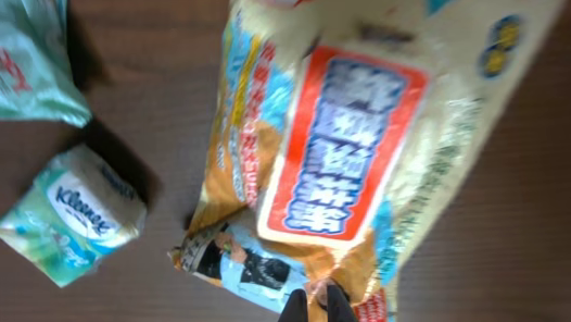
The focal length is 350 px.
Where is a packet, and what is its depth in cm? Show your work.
Location: (77, 217)
Opposite edges: (33, 183), (109, 253)
Size in pixels = sqrt((109 - 33)^2 + (253 - 183)^2) = 103 px
Actual size ≈ 5.0 cm
Distance from the camera = focal length * actual size / size in pixels = 350 * 5.0 / 103 = 17.0 cm
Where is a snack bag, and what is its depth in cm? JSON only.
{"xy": [20, 87], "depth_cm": 14.8}
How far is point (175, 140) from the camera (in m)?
0.189
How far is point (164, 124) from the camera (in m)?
0.186
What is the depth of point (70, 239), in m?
0.183
